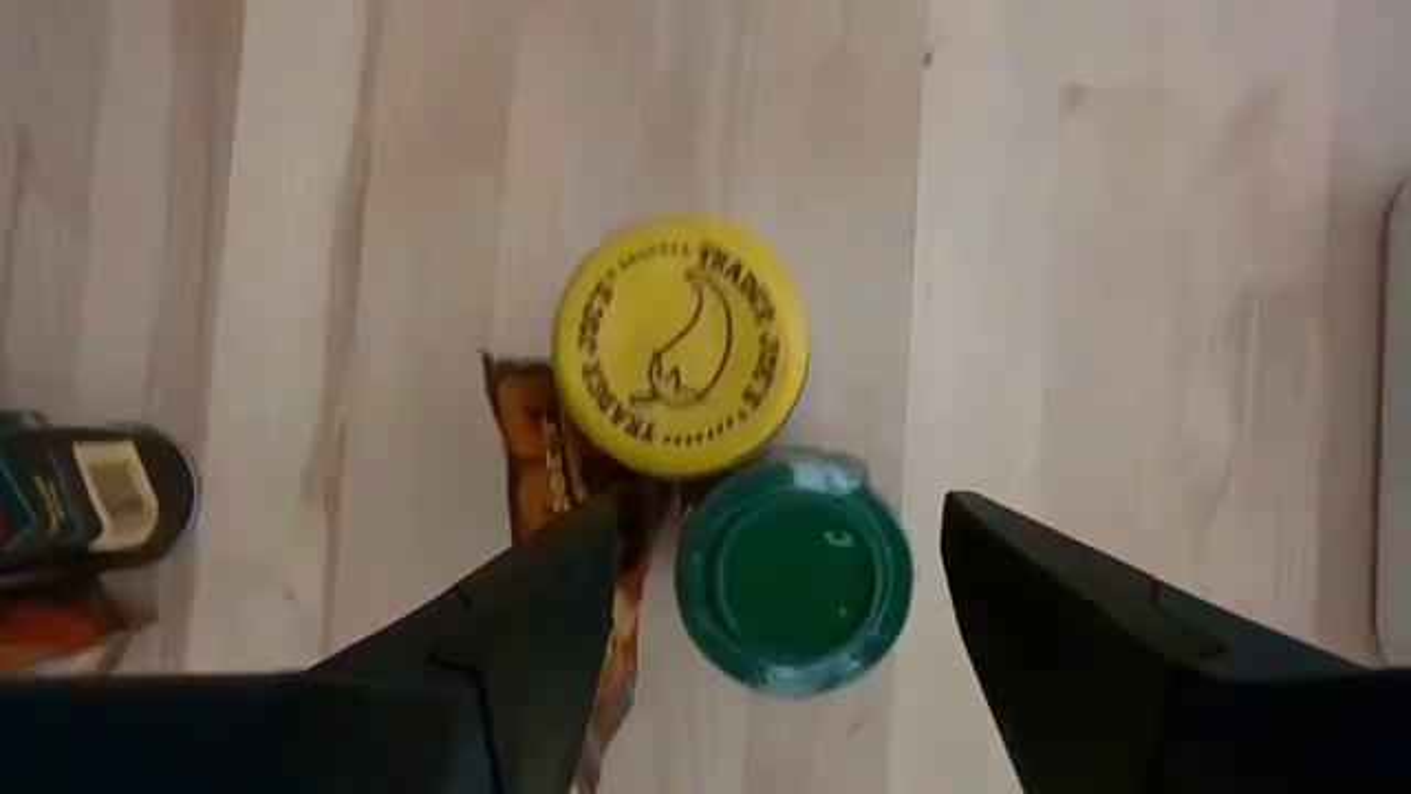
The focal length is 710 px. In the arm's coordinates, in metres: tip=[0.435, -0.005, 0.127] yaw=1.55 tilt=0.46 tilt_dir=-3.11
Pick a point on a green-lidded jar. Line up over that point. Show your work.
Green-lidded jar: at (792, 572)
Spot straight below the gripper: (770, 512)
Error right in the picture ≈ 0.004 m
Error up in the picture ≈ -0.011 m
Picture right, in the arm's axes = (cos(yaw), sin(yaw)) = (cos(1.55), sin(1.55)) = (0.021, 1.000)
Picture up, in the arm's axes = (-sin(yaw), cos(yaw)) = (-1.000, 0.021)
Move = error right × picture right + error up × picture up = 0.004 × (0.021, 1.000) + (-0.011) × (-1.000, 0.021) = (0.011, 0.004) m
Goal = tip + move = (0.435, -0.005) + (0.011, 0.004) = (0.446, -0.001) m
Distance to move = √(0.011² + 0.004²) = 0.012 m
Already lined up (within 0.02 m)? 0.012 < 0.02, so yes
